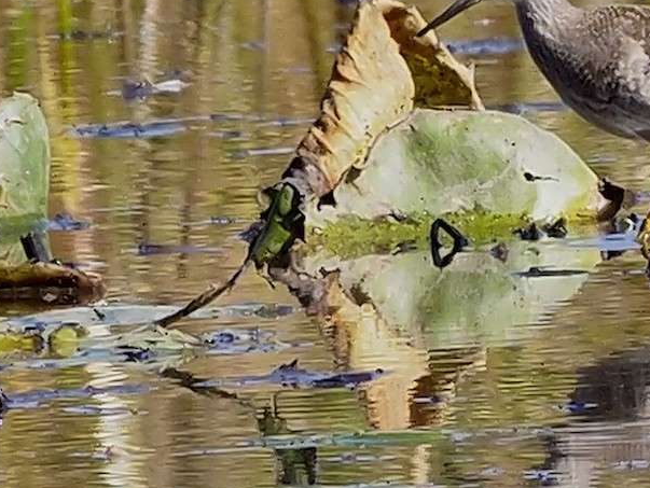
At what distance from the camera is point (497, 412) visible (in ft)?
35.0

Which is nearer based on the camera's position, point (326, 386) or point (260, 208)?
point (326, 386)

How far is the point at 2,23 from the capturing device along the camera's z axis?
71.9 feet

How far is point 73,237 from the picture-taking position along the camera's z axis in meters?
14.7

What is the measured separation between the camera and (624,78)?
1468 centimetres

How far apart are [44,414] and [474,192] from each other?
3361mm

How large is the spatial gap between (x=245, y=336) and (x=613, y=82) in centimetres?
265

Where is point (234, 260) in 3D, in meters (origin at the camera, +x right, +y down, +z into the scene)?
(-0.21, 0.04, 13.87)

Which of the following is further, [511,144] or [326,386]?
[511,144]

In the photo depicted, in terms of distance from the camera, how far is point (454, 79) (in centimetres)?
1508

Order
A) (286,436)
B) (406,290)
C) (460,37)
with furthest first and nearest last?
(460,37), (406,290), (286,436)

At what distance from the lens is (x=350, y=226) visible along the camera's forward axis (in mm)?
14244

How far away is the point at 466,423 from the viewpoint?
10512 mm

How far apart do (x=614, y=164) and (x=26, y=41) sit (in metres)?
5.12

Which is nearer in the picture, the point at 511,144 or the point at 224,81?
the point at 511,144

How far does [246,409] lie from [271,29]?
10.1 m

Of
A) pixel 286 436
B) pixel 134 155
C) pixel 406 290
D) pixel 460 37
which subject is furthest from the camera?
pixel 460 37

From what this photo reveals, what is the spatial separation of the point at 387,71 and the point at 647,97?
0.66 meters

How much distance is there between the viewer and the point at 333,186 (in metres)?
14.3

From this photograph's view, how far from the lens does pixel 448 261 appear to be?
45.5ft

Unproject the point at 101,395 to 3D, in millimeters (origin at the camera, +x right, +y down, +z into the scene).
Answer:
(-427, 291, 11330)

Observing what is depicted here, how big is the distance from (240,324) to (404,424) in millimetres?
2077

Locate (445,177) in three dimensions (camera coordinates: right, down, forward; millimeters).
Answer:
(292, -161, 14271)
